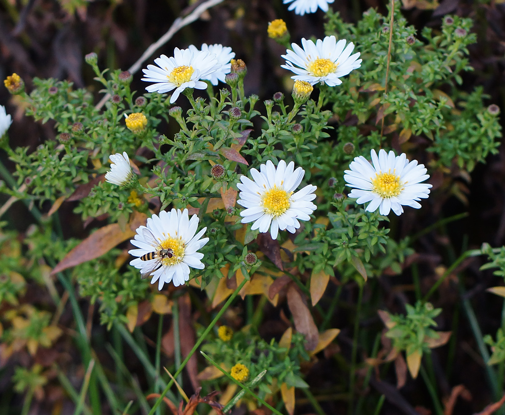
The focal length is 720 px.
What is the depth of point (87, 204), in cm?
23.8
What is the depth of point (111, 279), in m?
0.258
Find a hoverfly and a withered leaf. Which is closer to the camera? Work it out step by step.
Hoverfly: pixel (154, 253), depth ≈ 20.9 cm
Withered leaf: pixel (99, 243), depth ≈ 24.6 cm
Compare the depths: 20.9 < 24.6
Closer: hoverfly
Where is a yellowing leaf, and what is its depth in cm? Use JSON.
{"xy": [318, 285], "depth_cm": 23.0}
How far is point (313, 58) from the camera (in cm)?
23.3
